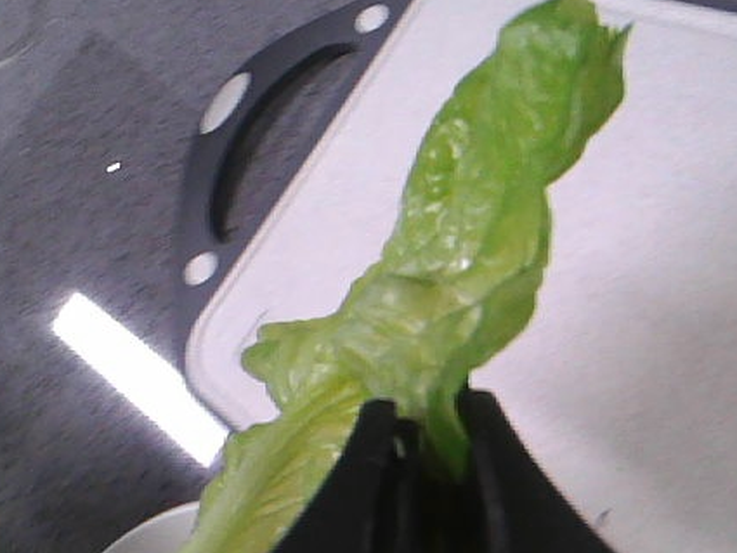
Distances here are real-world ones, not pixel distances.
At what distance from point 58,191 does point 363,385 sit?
0.413 m

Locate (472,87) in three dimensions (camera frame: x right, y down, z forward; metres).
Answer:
(0.017, -0.031, 0.136)

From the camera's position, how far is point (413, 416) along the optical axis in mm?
116

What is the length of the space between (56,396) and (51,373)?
1.4 centimetres

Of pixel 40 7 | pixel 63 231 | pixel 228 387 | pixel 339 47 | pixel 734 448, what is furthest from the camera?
pixel 40 7

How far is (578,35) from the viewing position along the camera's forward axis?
123 mm

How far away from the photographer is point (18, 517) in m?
0.404

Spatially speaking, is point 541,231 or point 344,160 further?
point 344,160

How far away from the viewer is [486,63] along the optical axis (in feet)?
0.445

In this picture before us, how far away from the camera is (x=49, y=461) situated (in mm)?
408

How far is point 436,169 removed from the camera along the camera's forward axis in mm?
136

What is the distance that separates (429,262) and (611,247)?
18.1cm

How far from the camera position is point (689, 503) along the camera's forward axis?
247 millimetres

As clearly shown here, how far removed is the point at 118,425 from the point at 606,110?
1.039 feet

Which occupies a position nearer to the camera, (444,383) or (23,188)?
(444,383)

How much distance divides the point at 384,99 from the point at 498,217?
0.271m

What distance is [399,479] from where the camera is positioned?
0.304 ft

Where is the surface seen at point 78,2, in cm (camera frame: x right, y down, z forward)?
(-19.4, -18.4, 58.0)

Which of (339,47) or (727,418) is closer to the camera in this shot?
(727,418)

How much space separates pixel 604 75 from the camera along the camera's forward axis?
128 millimetres

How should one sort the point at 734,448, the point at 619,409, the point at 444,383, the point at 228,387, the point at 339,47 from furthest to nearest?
1. the point at 339,47
2. the point at 228,387
3. the point at 619,409
4. the point at 734,448
5. the point at 444,383

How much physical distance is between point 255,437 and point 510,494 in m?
0.066

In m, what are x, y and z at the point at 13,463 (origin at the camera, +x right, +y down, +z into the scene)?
(-0.166, 0.087, 0.420)
